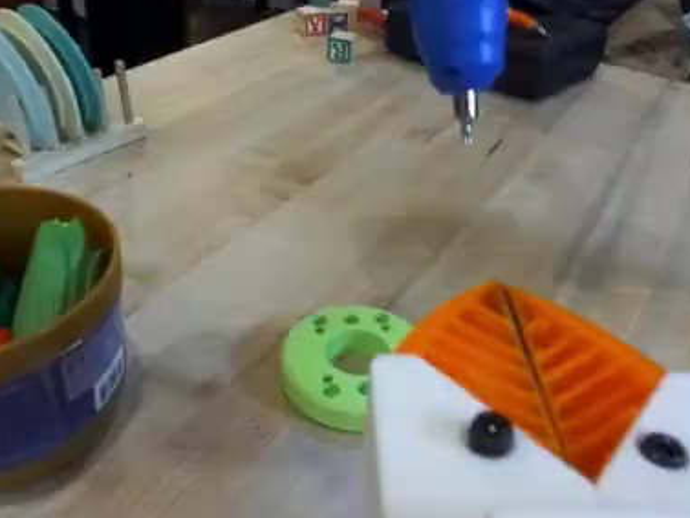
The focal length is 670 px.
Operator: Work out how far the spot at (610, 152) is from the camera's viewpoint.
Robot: Close to 674mm.
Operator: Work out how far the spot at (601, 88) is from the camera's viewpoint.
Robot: Close to 824mm.
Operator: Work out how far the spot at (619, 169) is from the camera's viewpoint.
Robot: Close to 645mm.
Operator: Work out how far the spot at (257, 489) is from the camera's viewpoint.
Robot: Close to 329mm.
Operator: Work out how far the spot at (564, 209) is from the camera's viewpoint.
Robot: Close to 576mm.
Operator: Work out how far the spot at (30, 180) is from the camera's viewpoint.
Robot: Close to 553mm.
